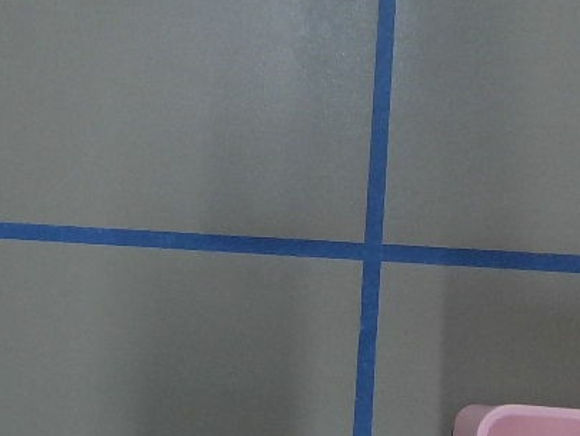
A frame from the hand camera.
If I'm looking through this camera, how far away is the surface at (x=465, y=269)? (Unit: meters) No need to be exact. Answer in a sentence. Relative to the camera, the surface at (x=465, y=269) sits at a depth of 0.37m.
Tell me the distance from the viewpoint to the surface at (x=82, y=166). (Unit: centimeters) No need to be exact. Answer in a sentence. The z-distance from the camera to the surface at (x=82, y=166) is 40cm.
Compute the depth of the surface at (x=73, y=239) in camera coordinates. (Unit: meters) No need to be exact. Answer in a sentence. The depth of the surface at (x=73, y=239) is 0.39m.
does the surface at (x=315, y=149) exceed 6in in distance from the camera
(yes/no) Yes
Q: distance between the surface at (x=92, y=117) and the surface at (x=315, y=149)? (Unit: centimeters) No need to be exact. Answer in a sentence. From the surface at (x=92, y=117) to the surface at (x=315, y=149) it is 14cm.
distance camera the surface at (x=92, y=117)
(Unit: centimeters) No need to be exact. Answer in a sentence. From the lens, the surface at (x=92, y=117) is about 40cm away.
